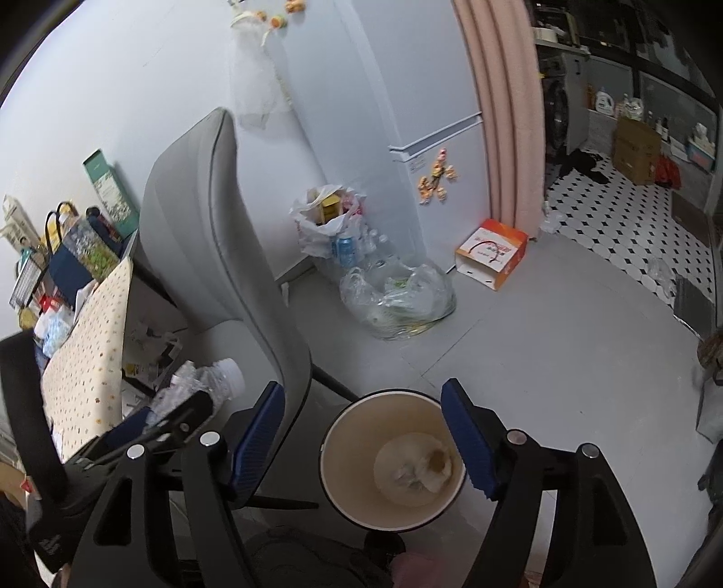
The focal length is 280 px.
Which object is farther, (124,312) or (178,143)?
(178,143)

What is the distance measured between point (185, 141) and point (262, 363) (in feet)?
1.647

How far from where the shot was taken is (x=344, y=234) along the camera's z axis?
942 millimetres

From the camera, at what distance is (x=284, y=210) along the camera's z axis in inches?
45.41

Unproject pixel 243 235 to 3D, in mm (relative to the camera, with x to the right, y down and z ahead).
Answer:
(-161, -102, 344)

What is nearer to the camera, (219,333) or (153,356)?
(219,333)

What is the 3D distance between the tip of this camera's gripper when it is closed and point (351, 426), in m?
0.399

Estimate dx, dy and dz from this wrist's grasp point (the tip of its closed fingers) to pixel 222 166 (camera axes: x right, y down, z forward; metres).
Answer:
(-0.184, -0.226, 0.168)

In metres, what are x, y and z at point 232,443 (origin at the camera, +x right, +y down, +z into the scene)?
(-0.042, 0.043, 0.075)

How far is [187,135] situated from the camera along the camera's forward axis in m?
0.401

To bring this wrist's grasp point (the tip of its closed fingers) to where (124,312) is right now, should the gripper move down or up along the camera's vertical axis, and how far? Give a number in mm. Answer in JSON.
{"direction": "up", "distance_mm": 33}

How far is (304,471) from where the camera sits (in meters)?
0.799

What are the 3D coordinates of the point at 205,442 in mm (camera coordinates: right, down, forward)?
(-49, 42, 70)

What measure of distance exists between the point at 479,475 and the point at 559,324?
100.7 centimetres

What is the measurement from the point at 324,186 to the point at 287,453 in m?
1.065

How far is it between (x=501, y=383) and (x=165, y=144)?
4.702 ft

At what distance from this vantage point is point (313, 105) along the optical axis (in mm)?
757

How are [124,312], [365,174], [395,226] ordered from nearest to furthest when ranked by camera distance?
[124,312]
[365,174]
[395,226]

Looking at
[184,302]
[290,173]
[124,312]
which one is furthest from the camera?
[290,173]

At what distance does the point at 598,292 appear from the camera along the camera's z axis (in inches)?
32.29

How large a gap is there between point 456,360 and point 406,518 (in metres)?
0.582

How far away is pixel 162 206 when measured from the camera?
491 mm

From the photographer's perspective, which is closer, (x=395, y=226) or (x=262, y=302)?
(x=262, y=302)

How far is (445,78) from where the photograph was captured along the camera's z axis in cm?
60.0

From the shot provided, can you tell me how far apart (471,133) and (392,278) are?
2.024 feet

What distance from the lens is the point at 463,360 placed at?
0.875 meters

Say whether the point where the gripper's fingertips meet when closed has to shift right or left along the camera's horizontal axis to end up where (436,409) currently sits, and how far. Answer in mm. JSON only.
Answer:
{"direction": "right", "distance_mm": 123}
